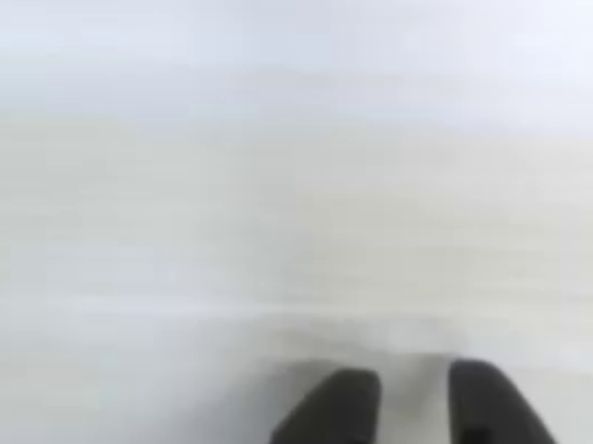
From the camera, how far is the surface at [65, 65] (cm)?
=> 13.2 cm
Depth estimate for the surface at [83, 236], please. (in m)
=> 0.136 m
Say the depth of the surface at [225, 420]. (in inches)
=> 5.6 in
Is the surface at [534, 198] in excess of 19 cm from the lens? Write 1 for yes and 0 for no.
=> 0
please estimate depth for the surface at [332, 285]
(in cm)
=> 13.7 cm
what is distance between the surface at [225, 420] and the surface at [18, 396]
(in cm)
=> 3.7 cm
